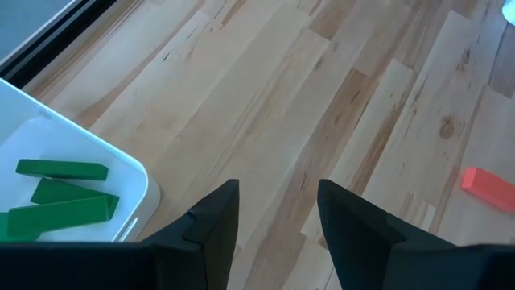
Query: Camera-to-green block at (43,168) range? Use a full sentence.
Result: The picture puts the green block at (43,168) at a depth of 10.2 inches.
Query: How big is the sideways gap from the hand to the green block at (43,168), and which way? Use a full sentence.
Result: Compared with the fingertips, the green block at (43,168) sits off to the side by 8.9 inches left.
